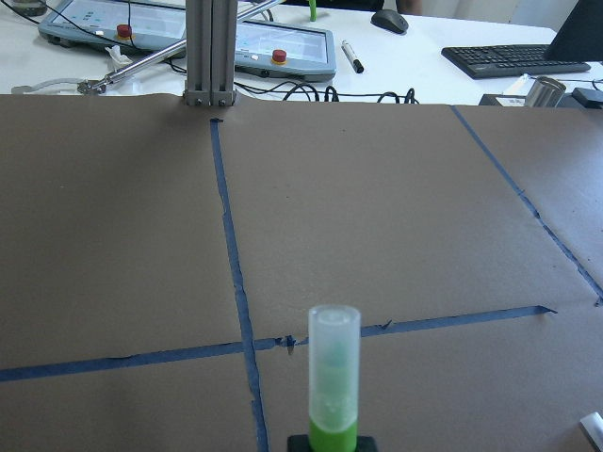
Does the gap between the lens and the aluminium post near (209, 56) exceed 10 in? Yes.
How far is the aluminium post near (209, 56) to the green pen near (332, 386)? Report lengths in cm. 49.3 cm.
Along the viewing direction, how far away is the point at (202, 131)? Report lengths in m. 0.577 m.
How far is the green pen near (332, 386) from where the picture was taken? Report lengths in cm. 18.0 cm.
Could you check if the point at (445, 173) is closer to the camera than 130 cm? Yes.
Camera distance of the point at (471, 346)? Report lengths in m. 0.410 m.
